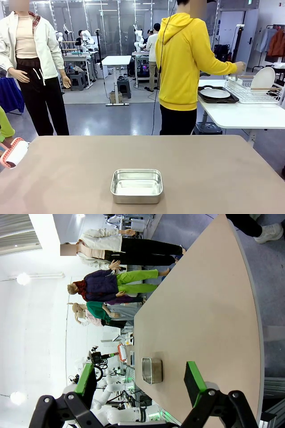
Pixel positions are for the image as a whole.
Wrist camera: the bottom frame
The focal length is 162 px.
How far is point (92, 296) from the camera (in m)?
2.529
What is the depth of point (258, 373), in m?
0.233
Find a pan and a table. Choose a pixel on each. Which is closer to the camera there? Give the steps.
Pan: pixel (151, 370), depth ≈ 68.7 cm
Table: pixel (200, 303), depth ≈ 44.0 cm
Comparison: 44.0 < 68.7
Answer: table
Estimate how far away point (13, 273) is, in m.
3.931
